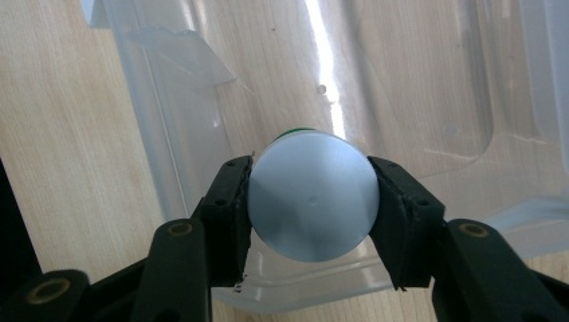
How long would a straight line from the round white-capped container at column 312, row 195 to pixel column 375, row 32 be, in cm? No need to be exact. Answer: It comes to 15 centimeters.
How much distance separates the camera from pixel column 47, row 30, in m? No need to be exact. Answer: That's 0.19 meters.
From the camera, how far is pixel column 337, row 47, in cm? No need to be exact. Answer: 19 centimeters, roughly.
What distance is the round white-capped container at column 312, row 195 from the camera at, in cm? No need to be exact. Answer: About 8 centimeters.
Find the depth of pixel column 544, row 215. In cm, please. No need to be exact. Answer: That's 20 centimeters.
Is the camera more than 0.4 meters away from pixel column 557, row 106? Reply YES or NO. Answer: NO.
